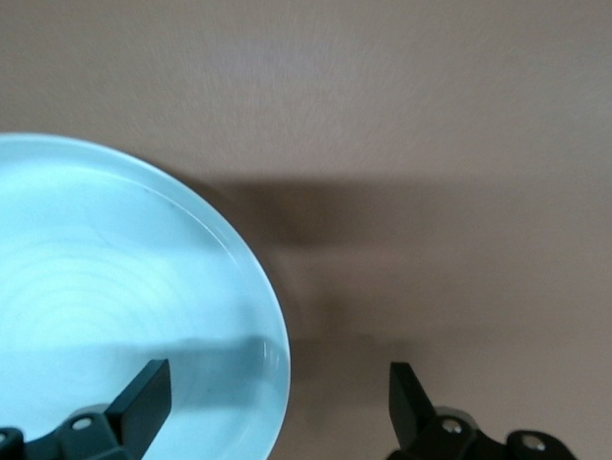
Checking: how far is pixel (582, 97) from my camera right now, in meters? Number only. 0.158
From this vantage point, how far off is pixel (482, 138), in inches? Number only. 6.3
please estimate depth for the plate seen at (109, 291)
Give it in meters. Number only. 0.161
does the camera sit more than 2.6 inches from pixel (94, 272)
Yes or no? yes
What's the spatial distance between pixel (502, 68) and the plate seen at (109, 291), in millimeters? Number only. 187
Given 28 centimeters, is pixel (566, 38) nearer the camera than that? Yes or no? yes
